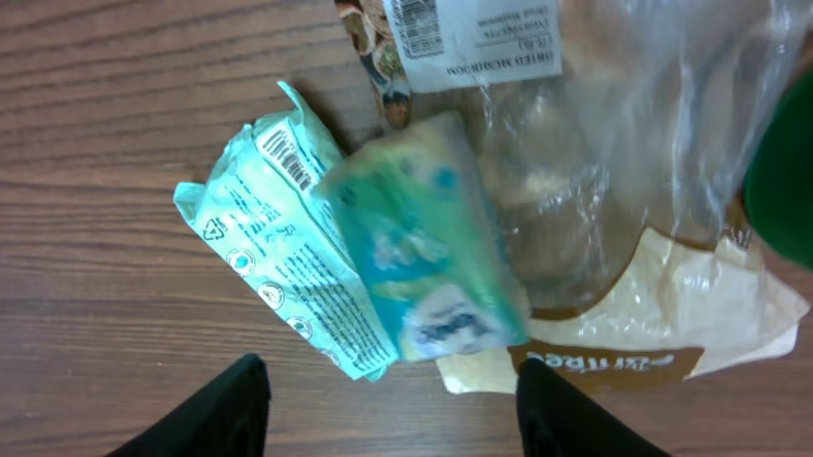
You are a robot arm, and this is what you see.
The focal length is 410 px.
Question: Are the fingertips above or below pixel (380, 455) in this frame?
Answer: Above.

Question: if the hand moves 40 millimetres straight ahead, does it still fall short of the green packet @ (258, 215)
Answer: Yep.

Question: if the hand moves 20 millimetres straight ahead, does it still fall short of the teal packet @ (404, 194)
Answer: Yep.

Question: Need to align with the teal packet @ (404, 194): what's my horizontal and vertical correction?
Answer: 0 millimetres to the right / 30 millimetres up.

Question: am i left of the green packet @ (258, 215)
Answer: Nope.

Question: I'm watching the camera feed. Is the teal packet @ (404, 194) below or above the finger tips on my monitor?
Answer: Above.

